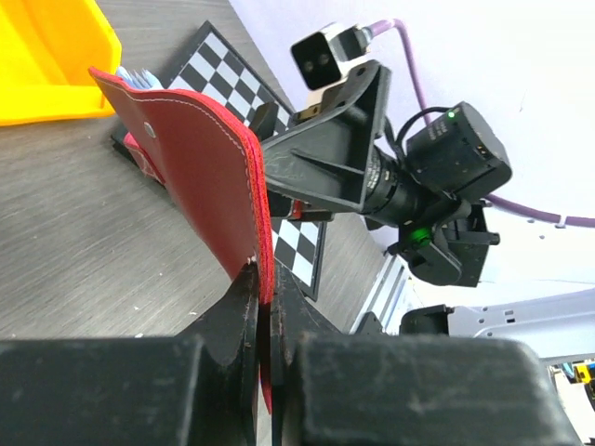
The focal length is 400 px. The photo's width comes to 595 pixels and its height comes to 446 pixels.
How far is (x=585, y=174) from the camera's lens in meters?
0.64

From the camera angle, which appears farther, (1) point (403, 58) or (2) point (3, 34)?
(1) point (403, 58)

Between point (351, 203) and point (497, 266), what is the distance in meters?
0.19

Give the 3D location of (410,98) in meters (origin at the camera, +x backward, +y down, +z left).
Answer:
(-0.686, -0.210, -0.188)

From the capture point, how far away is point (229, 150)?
0.12 meters

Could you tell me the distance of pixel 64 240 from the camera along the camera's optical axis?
32.5 centimetres

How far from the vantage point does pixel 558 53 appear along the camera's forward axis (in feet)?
1.95

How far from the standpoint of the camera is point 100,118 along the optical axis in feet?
1.31

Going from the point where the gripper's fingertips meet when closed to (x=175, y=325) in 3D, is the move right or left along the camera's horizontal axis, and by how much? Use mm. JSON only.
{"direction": "left", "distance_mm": 104}

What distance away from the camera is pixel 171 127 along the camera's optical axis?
0.443 feet

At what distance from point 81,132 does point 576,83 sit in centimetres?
66.1

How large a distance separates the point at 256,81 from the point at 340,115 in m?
0.43

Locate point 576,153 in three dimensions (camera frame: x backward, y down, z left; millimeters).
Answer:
(-633, -105, -423)

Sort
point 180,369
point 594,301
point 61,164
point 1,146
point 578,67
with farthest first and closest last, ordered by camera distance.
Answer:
point 578,67 > point 594,301 > point 61,164 > point 1,146 > point 180,369

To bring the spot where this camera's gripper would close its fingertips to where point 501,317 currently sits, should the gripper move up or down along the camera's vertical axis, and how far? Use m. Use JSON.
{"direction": "down", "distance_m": 0.086}

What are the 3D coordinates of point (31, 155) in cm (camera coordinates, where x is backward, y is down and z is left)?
(-32.9, -5.8, 23.0)

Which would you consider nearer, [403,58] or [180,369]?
[180,369]

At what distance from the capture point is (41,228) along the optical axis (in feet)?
1.03

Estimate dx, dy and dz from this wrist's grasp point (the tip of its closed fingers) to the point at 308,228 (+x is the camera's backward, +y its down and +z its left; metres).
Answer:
(-0.436, -0.011, -0.028)

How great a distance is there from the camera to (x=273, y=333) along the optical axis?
0.273 feet

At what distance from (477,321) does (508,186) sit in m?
0.31

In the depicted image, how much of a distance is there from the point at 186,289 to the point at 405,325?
28.3 cm

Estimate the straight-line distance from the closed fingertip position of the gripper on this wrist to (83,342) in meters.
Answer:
0.12

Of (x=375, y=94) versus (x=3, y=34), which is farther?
(x=3, y=34)

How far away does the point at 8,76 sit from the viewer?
339 millimetres

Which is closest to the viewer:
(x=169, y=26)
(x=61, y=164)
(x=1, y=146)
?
(x=1, y=146)

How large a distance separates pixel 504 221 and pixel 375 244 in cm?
42.3
